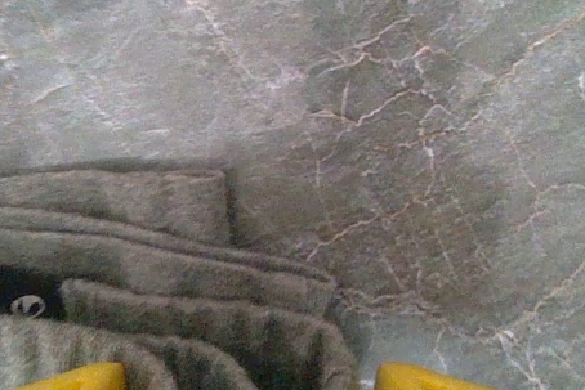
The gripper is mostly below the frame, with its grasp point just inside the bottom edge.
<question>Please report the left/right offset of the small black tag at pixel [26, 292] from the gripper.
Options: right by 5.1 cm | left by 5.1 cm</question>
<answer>left by 5.1 cm</answer>
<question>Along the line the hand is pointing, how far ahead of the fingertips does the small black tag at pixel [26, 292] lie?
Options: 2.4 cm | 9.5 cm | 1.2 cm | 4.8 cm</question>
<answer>2.4 cm</answer>
